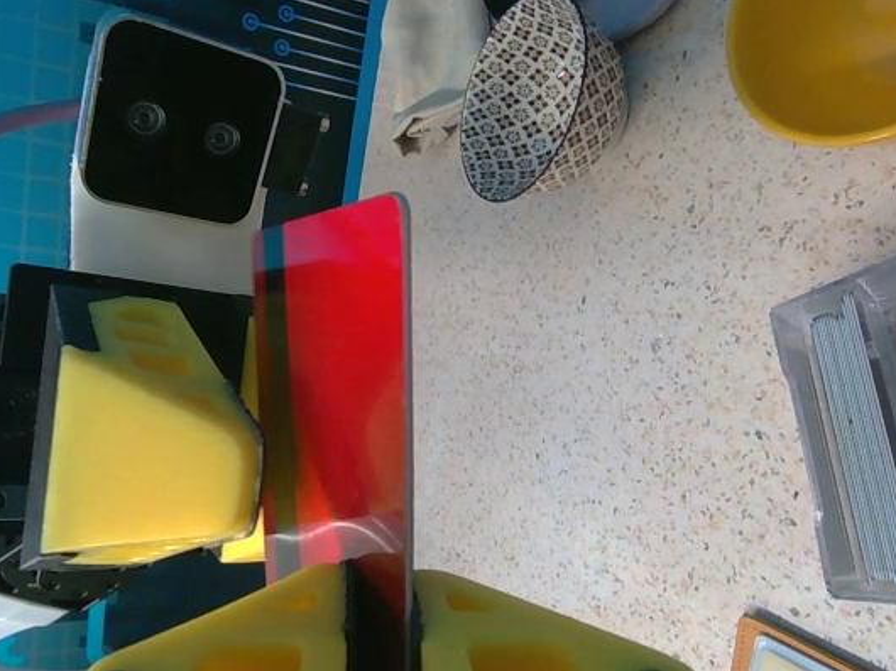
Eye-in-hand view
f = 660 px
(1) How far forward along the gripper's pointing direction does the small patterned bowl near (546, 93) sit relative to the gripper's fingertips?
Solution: Roughly 37.9 cm.
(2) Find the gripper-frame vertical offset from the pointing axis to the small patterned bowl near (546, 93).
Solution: Up by 3.6 cm.
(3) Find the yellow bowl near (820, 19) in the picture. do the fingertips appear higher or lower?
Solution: Lower.
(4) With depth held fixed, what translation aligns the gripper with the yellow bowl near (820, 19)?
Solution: Right by 16.5 cm, up by 7.6 cm.
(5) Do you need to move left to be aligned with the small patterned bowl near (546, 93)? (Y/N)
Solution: N.
